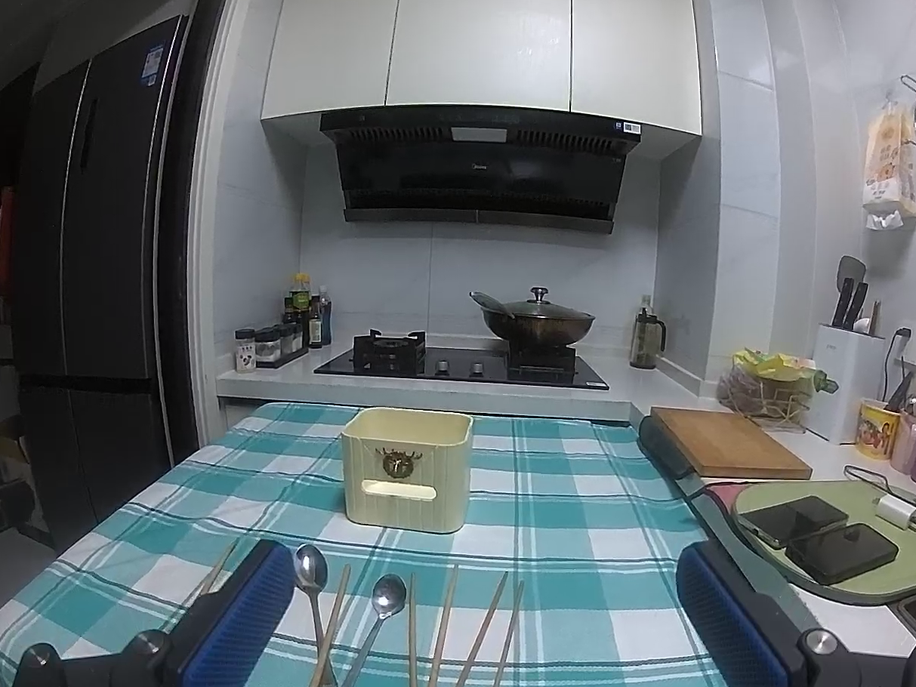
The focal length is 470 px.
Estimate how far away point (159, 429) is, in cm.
102.8
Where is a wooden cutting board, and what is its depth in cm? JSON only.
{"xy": [719, 443], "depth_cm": 71.8}
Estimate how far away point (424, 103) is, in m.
1.042
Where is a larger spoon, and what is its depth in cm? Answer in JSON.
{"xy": [387, 596], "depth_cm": 43.4}
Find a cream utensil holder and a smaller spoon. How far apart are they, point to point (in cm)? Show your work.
Cream utensil holder: at (405, 460), depth ≈ 55.9 cm
Smaller spoon: at (308, 559), depth ≈ 46.9 cm
Difference in the image plane ≈ 14.2 cm
Depth difference = 55.9 - 46.9 = 9.0 cm
Total distance = √(difference in the image plane² + depth difference²) = √(14.2² + 9.0²) = 16.8 cm
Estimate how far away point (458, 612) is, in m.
0.441
